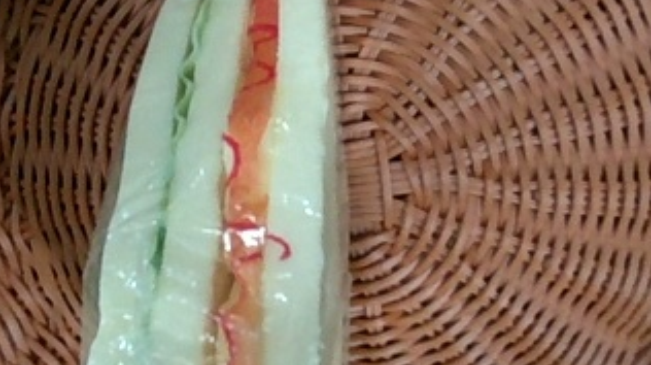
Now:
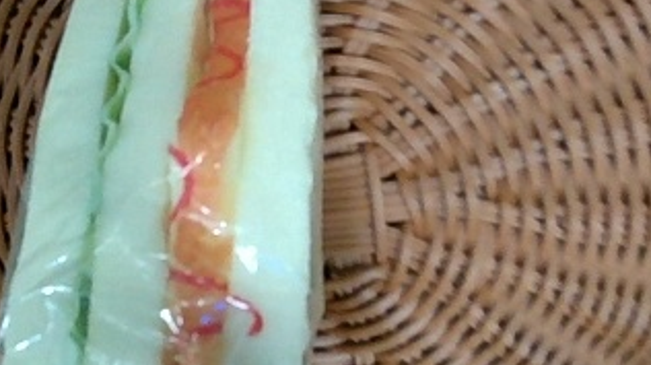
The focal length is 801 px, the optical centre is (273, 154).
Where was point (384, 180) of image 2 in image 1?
[391, 160]
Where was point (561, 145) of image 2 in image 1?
[534, 132]
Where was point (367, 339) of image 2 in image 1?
[376, 292]
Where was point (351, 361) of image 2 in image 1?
[362, 312]
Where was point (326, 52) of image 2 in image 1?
[343, 57]
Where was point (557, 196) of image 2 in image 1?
[531, 174]
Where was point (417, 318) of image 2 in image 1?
[417, 275]
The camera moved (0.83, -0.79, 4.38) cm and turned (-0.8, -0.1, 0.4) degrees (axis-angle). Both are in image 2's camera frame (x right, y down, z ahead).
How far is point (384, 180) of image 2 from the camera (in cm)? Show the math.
Same point in image 1: (391, 160)
Lens distortion: small
Without the rotation = (391, 160) rotated by (0.8, 0.1, -0.4) degrees = (392, 148)
Disparity in y = 148 − 180 = -32 px
Pixels from centre = 148 − 154 = -6 px
Depth = (focal length × move down − pixels from centre × move ahead) / disparity = (801 × (-0.79) − (-6) × 4.38) / (-32) = (-632.79 − (-26.28)) / (-32) = -606.51 / (-32) = 19.0 cm
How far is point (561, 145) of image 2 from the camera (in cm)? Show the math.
Same point in image 1: (534, 132)
Lens distortion: small
Without the rotation = (534, 132) rotated by (0.8, 0.1, -0.4) degrees = (535, 119)
Disparity in x = 535 − 561 = -26 px
Pixels from centre = 535 − 273 = 262 px
Depth = (focal length × move right − pixels from centre × move ahead) / disparity = (801 × 0.83 − 262 × 4.38) / (-26) = (664.83 − 1147.56) / (-26) = -482.73 / (-26) = 18.6 cm
